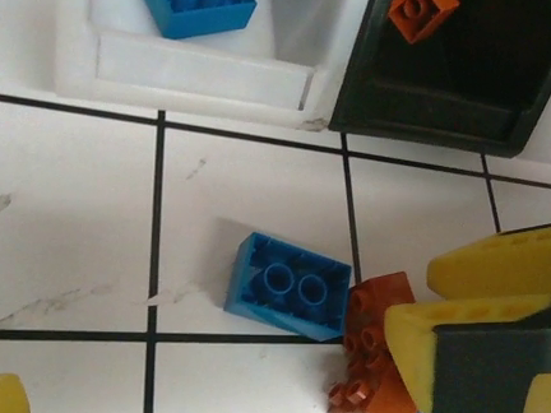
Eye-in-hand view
(1) Would it be wrong to say the orange brick at (379, 360) is in the left half of the picture?
Solution: Yes.
(2) If this photo were printed on thin paper and held up to a light, would the blue brick at (287, 286) look to the right or left of the orange brick at (379, 360) when seen from the back?
Solution: Right.
